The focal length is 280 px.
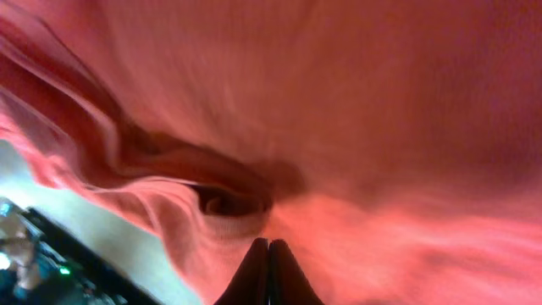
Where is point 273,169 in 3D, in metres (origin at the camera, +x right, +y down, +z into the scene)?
(0.002, 0.007, 0.117)

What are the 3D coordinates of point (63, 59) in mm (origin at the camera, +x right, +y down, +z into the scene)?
(-121, -54, 160)

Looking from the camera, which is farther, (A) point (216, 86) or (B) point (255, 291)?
(A) point (216, 86)

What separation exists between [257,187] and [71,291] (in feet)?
1.501

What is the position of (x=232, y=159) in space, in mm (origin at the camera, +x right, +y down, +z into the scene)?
(-17, 4, 128)

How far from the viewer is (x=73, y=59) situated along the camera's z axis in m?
0.155

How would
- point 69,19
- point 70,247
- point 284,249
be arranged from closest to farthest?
point 284,249, point 69,19, point 70,247

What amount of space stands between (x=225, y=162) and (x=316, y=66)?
66 millimetres

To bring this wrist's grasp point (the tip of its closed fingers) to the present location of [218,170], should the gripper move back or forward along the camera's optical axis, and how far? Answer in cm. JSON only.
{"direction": "forward", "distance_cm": 3.6}

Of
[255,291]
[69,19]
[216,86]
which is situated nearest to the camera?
[255,291]

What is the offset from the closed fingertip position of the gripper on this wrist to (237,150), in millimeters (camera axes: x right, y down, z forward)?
(-14, -35, 27)

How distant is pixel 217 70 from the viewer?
104 millimetres

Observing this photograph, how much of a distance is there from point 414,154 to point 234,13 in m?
0.071

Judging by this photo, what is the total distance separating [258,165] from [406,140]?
61 millimetres

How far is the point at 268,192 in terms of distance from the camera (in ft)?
0.416

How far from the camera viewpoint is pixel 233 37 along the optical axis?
9.3 cm

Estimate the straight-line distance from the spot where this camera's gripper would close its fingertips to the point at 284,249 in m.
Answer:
0.015

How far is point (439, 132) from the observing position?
7.6 cm

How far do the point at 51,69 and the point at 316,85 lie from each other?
0.170 metres

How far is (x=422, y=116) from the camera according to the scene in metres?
0.076

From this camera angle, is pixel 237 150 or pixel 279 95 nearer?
pixel 279 95

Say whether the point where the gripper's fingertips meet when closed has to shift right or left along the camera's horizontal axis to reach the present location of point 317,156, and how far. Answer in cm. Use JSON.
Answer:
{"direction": "right", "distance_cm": 1.8}

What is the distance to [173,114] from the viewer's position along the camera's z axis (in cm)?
13.1

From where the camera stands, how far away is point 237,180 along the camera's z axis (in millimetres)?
129

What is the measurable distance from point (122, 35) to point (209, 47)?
0.165 feet

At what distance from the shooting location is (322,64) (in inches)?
3.27

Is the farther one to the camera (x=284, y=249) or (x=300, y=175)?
(x=300, y=175)
